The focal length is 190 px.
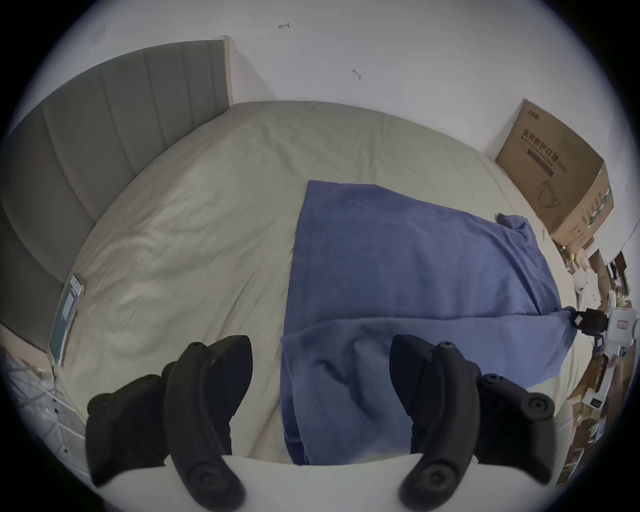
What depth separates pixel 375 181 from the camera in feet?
1.032

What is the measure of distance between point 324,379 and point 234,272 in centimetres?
14.2

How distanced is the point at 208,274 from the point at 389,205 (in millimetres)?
266

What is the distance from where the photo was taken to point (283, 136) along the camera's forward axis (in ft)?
1.298

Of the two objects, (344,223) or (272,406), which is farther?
(344,223)

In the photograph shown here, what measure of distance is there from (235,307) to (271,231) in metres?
0.103

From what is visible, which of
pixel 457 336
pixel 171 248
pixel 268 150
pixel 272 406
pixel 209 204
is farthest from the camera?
pixel 268 150

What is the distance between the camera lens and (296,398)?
0.423ft

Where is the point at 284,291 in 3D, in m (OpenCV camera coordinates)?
(-0.037, 0.035, 0.189)

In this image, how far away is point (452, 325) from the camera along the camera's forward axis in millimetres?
182

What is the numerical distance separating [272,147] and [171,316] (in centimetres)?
36.4

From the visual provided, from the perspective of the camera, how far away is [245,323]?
0.544ft

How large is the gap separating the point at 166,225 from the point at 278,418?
0.286 meters

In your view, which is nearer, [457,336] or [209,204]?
[457,336]

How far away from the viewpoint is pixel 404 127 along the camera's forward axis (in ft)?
1.878

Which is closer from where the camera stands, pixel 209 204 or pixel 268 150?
pixel 209 204

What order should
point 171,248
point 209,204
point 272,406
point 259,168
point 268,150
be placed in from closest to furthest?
point 272,406 < point 171,248 < point 209,204 < point 259,168 < point 268,150

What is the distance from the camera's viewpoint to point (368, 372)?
0.146m

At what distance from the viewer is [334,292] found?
191mm

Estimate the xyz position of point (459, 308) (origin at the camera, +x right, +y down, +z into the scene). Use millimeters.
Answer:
(180, 66, 196)

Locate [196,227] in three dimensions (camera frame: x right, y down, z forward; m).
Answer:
(-0.169, -0.040, 0.223)

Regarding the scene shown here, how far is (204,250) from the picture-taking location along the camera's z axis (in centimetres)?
20.5

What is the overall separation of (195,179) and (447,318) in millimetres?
451
